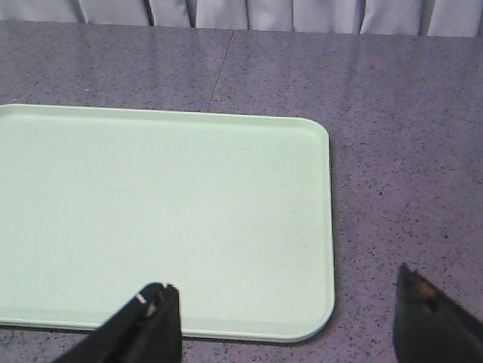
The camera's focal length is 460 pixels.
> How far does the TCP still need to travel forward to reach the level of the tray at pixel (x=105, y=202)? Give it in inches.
Estimated 11.2 inches.
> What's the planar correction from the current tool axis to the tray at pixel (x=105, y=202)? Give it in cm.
Shift 15.8 centimetres to the left and 8.8 centimetres down.
